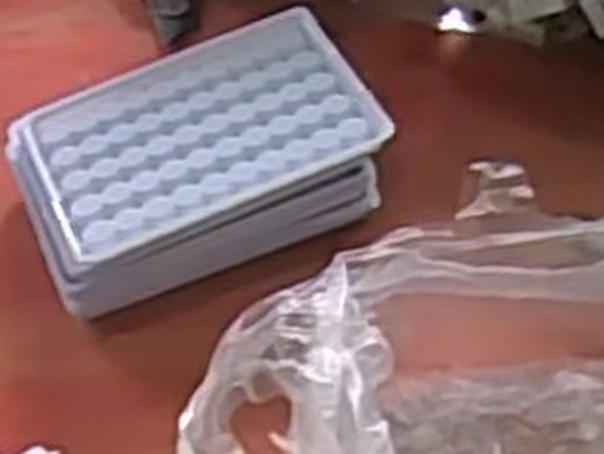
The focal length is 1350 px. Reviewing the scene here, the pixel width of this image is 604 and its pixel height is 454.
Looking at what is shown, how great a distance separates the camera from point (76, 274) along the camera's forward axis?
50.6 centimetres

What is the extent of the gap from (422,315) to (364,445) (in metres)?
0.102

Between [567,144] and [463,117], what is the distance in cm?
4.6

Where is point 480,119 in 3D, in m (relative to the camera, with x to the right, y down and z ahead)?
(0.077, -0.046, 0.578)

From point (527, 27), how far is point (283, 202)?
0.152m

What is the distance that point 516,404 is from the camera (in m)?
0.477

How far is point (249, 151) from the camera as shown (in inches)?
20.52

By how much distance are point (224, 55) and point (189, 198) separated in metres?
0.083

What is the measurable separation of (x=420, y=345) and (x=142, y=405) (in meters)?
0.104

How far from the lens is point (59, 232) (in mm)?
511

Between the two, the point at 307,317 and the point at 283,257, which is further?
the point at 283,257

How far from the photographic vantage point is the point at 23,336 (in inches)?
20.78

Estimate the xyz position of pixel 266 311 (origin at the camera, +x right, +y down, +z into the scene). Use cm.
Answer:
(-1.2, 2.8, 44.5)

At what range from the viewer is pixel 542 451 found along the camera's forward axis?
46.5 cm

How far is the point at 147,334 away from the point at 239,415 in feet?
0.303

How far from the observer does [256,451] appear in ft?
1.432

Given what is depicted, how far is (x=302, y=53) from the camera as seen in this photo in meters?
0.558

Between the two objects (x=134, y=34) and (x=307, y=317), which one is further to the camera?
(x=134, y=34)

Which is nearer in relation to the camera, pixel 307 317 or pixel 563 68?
pixel 307 317

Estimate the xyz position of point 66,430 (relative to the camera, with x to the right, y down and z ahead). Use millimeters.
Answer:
(-84, 72, 488)

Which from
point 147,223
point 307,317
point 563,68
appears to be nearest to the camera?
point 307,317

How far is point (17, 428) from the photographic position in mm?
491

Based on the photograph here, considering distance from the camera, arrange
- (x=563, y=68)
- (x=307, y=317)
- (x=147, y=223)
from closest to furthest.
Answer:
(x=307, y=317)
(x=147, y=223)
(x=563, y=68)
